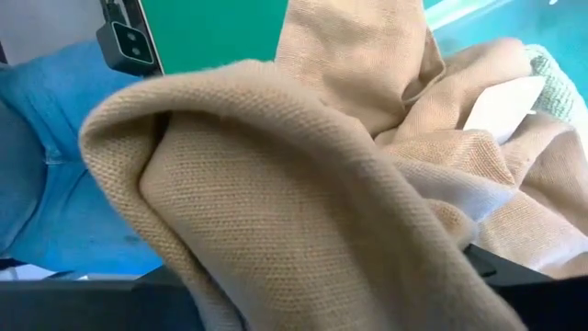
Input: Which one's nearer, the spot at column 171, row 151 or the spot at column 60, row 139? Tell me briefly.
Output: Closer: the spot at column 171, row 151
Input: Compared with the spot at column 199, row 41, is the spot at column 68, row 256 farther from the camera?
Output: Yes
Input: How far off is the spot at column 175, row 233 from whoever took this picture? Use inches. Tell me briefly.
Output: It's roughly 2.5 inches from the lens.
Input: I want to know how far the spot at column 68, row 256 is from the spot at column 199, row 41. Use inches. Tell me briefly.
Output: 24.6 inches
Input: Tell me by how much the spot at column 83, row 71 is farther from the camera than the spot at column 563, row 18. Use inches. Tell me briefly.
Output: Close to 18.9 inches.
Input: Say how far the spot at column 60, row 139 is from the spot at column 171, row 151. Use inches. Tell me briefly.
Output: Straight line: 34.3 inches.
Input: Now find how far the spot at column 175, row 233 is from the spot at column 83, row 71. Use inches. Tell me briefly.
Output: Estimated: 33.3 inches.
